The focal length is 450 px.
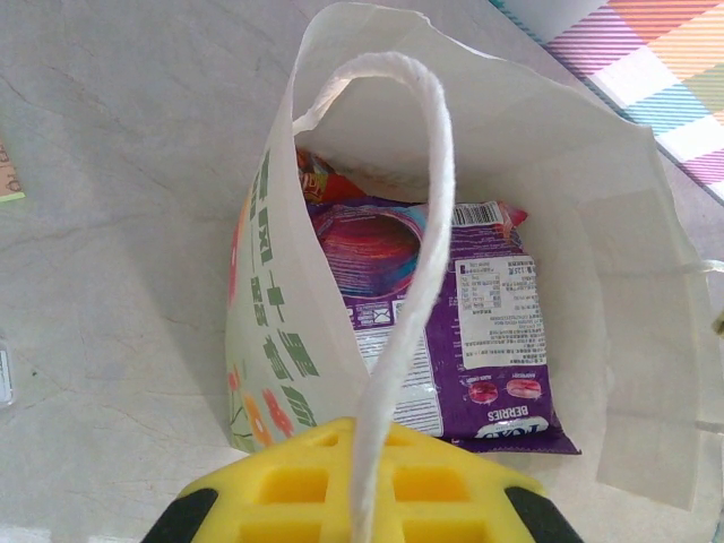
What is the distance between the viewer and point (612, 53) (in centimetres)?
60.2

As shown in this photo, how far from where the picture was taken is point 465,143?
0.233 meters

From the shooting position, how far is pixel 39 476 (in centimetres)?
27.8

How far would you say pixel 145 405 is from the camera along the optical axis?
0.312 meters

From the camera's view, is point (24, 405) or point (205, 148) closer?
point (24, 405)

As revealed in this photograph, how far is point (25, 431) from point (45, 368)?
4.0 cm

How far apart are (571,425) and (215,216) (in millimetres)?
286

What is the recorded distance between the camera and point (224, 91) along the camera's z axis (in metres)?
0.369

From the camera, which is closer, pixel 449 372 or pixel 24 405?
pixel 449 372

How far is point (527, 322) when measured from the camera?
238mm

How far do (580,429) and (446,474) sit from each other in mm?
200

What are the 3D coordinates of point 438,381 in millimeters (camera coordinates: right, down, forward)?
(43, 56, 230)

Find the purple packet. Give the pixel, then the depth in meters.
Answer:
[487, 339], 0.237 meters

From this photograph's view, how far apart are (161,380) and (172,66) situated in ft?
0.803

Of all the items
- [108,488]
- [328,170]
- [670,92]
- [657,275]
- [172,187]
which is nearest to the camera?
[657,275]

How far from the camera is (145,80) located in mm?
339

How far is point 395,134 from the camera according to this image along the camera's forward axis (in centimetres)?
23.3

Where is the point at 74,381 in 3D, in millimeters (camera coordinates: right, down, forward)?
(-188, 73, 294)
